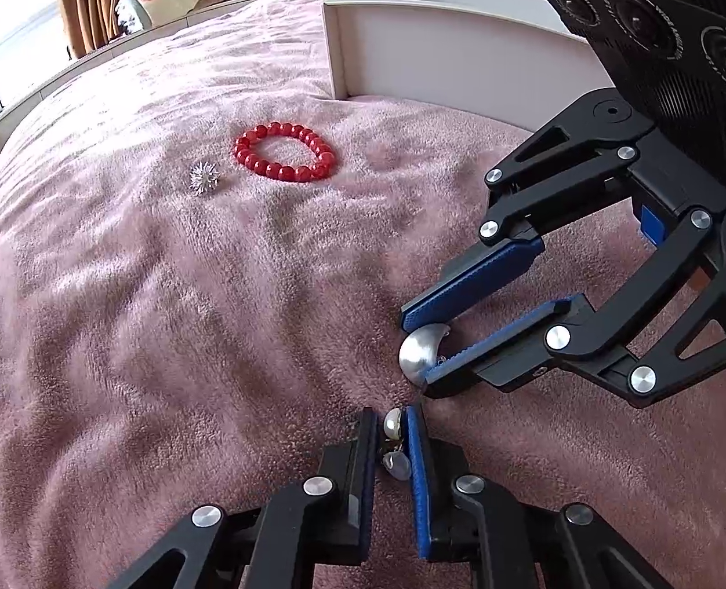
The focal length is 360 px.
Q1. How much distance separates the camera from the spot at pixel column 454, row 182?
[1] 45.4 cm [2] 29.0 cm [3] 71.2 cm [4] 18.5 cm
A1. 4

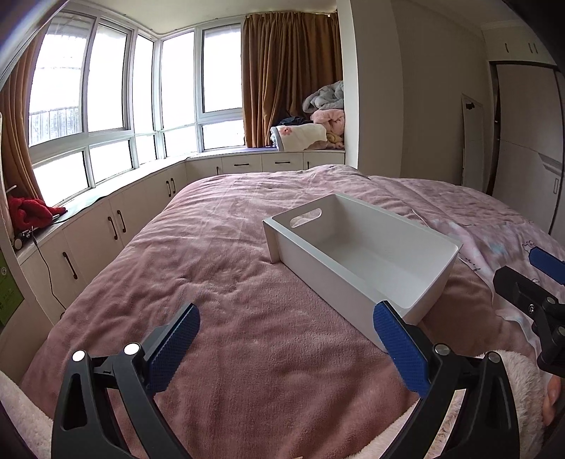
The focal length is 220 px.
Q2. How much distance separates the camera from the spot at pixel column 324, row 59?
[1] 101.6 cm [2] 167.9 cm [3] 277.2 cm [4] 457.9 cm
A2. 2

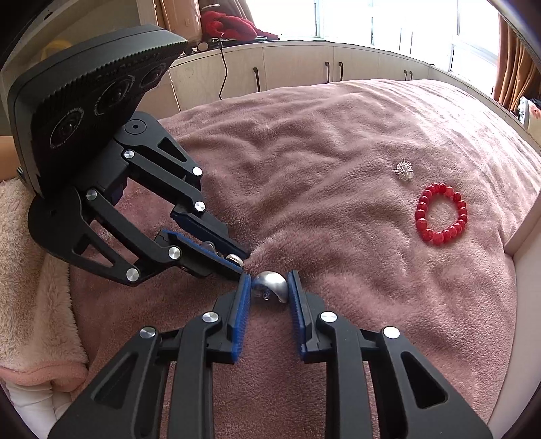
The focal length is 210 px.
Q3. How much distance separates the camera from the spot at pixel column 165, row 294?
[1] 12.3 cm [2] 5.9 cm
A3. 1

